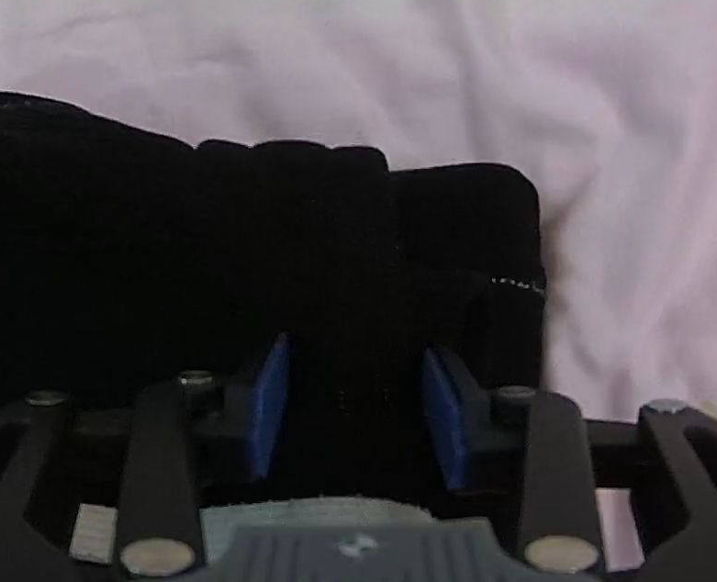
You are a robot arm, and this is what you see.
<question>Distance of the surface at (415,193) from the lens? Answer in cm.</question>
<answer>It's about 16 centimeters away.</answer>
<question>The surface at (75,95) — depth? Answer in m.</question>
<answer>Estimated at 0.24 meters.</answer>
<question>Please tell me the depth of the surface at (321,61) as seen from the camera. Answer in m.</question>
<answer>I'd say 0.22 meters.</answer>
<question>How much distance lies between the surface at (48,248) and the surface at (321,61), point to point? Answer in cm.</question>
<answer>My estimate is 12 centimeters.</answer>
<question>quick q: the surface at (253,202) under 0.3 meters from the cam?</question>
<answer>yes</answer>
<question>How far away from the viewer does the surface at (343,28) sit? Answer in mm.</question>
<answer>It's about 228 millimeters away.</answer>
